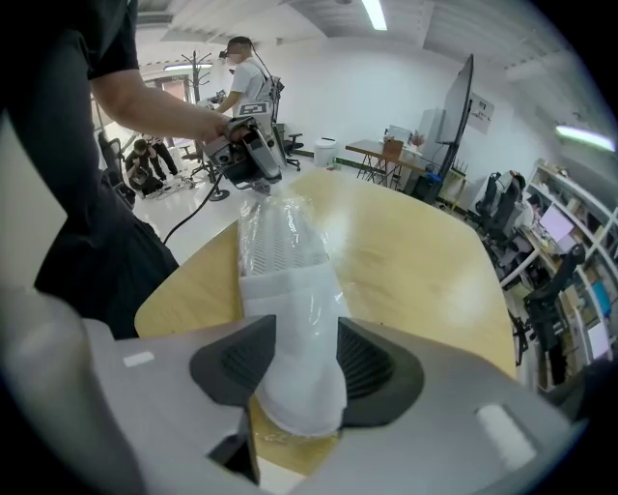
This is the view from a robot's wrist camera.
Question: Which object lies further away from the lens, the surface at (344, 114) or the surface at (327, 221)?
Answer: Probably the surface at (344, 114).

Question: Which object lies further away from the lens, the surface at (252, 289) or the surface at (328, 149)?
Answer: Probably the surface at (328, 149).

Question: Which object lies further away from the lens, the surface at (190, 207) or the surface at (232, 243)?
Answer: Probably the surface at (190, 207).

Question: Work out how far the surface at (361, 119) is from the camera's viewpoint.
Answer: Close to 2.12 m.

Question: Compute the norm of the vector from the surface at (252, 289) to the surface at (328, 149).
Answer: It's about 2.96 m.

Question: Q: distance between the surface at (361, 119) and the surface at (344, 114)?
Answer: About 0.35 m.

Question: Quick check: how far is the surface at (232, 243) from the surface at (327, 221)?
Answer: Estimated: 0.17 m.

